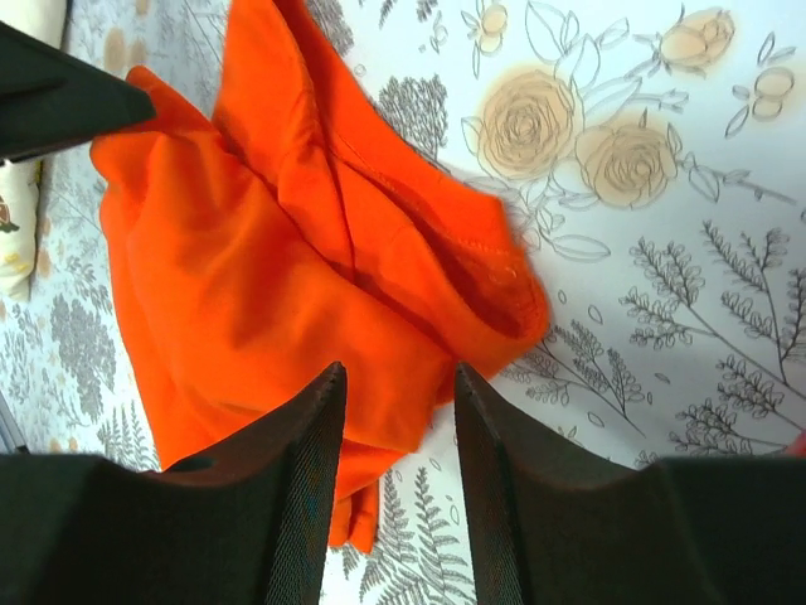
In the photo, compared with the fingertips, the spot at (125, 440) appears lower.
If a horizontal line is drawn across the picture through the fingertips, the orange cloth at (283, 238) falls above it.
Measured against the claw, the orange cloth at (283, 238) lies left.
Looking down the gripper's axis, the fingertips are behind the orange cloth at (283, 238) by 9.1 centimeters.
